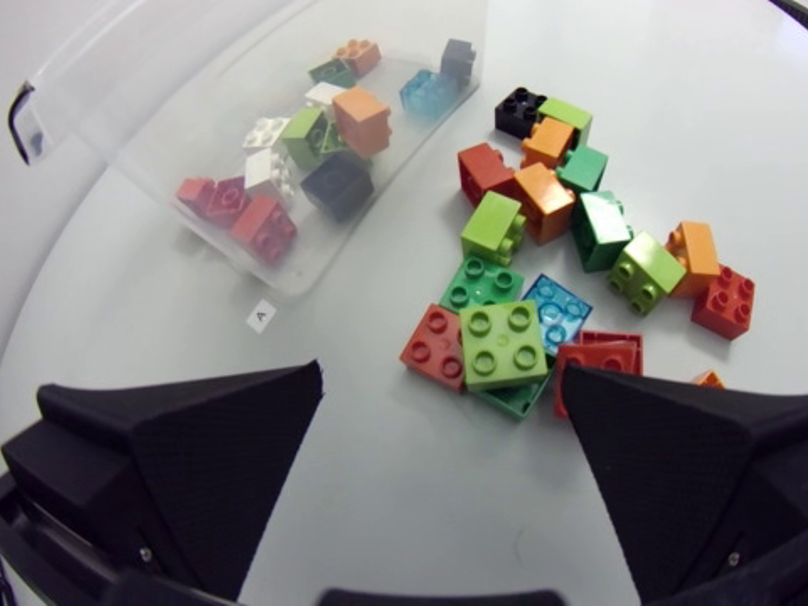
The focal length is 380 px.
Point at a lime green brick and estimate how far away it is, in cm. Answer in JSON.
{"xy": [499, 327], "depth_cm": 14.8}
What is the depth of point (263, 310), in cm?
21.2
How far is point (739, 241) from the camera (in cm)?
19.5
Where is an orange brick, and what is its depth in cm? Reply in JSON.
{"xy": [689, 244], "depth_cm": 16.5}
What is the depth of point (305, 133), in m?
0.148
